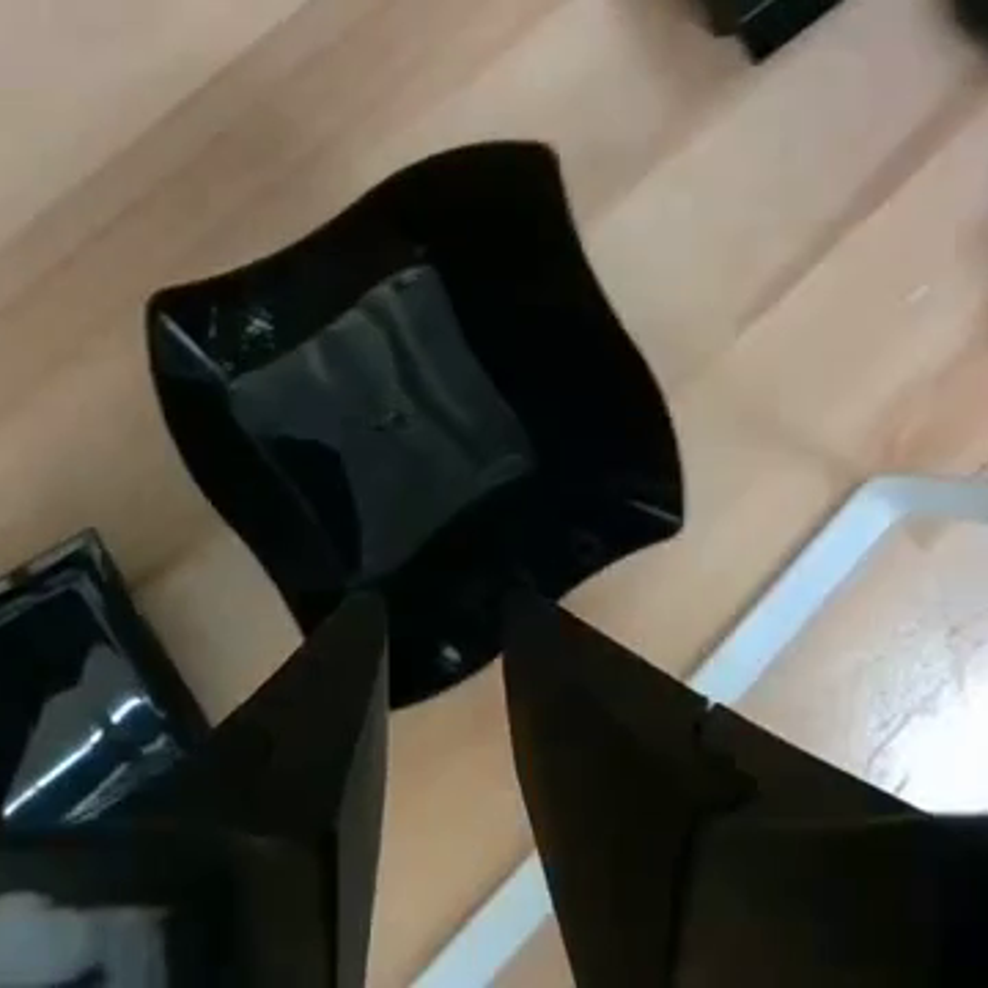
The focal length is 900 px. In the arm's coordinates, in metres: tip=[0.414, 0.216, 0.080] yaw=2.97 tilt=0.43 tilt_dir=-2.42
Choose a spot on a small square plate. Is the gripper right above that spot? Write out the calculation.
Small square plate: pixel (4, 698)
Spot straight below the gripper: (317, 565)
Offset right in the image ≈ -0.062 m
Offset up in the image ≈ -0.023 m
Image right, in the arm's axes = (cos(yaw), sin(yaw)) = (cos(2.97), sin(2.97)) = (-0.985, 0.171)
Image up, in the arm's axes = (-sin(yaw), cos(yaw)) = (-0.171, -0.985)
Move = offset right × image right + offset up × image up = -0.062 × (-0.985, 0.171) + (-0.023) × (-0.171, -0.985) = (0.065, 0.012) m
New position = tip + move = (0.414, 0.216) + (0.065, 0.012) = (0.479, 0.228) m
Length of the move = √(0.065² + 0.012²) = 0.066 m
Lined up (within 0.02 m)? 0.066 ≥ 0.02, so no
